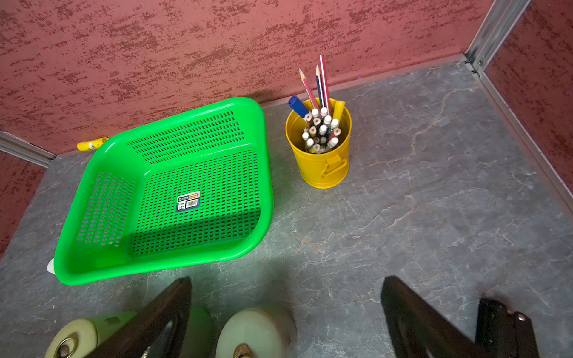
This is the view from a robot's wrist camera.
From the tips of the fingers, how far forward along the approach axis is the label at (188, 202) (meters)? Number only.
0.289

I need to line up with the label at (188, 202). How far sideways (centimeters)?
left: 20.0

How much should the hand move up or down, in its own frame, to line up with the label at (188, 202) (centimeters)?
down: 14.6

